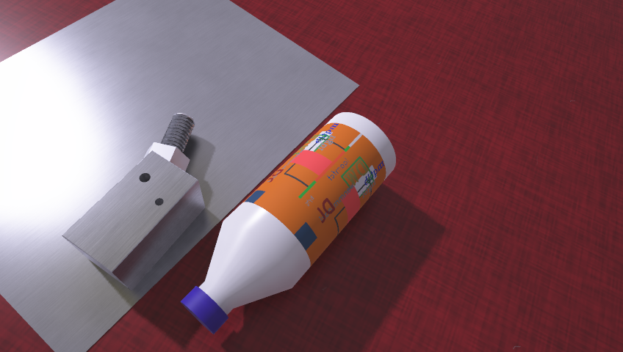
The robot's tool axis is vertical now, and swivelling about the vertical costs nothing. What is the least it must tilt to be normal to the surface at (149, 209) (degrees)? Around 0°
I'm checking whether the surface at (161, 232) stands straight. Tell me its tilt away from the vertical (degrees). Around 0°
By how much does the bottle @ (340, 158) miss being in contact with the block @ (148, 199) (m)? Around 0.03 meters
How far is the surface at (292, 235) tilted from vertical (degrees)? Around 64°
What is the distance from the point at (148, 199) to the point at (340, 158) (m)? Around 0.14 meters
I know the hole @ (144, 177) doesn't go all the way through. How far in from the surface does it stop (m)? Around 0.01 meters
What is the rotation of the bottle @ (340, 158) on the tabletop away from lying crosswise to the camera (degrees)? Around 51°
